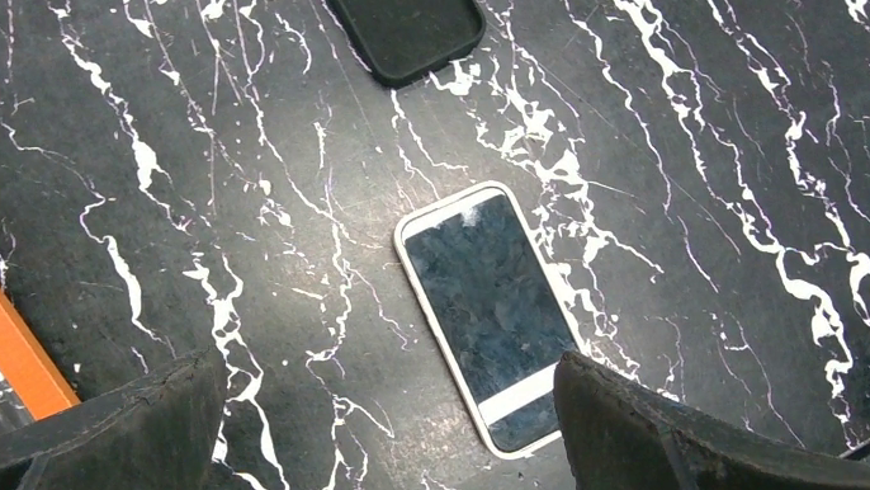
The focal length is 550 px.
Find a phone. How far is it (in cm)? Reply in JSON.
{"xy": [502, 324], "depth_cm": 31.4}
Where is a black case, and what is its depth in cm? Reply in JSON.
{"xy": [412, 23], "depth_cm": 33.0}
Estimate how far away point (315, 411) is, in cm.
31.0
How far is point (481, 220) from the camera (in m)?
0.317
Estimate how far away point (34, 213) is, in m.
0.300
